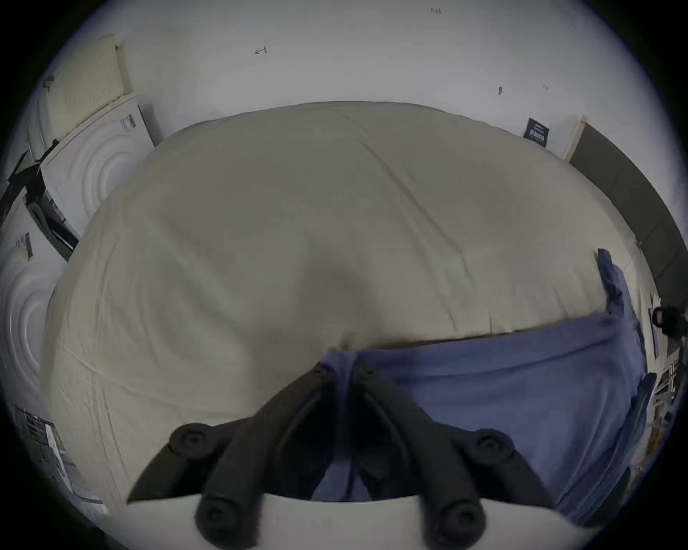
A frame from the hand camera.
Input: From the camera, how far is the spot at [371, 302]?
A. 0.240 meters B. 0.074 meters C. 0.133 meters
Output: C
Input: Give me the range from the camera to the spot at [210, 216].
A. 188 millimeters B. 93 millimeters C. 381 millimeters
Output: A
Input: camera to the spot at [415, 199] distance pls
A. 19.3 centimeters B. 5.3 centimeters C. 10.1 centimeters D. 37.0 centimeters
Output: A
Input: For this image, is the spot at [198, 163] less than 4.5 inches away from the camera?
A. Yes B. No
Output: B
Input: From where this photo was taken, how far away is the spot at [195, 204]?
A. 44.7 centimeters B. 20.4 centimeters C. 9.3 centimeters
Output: B
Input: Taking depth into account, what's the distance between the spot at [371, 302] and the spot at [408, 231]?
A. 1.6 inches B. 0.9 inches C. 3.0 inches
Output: C
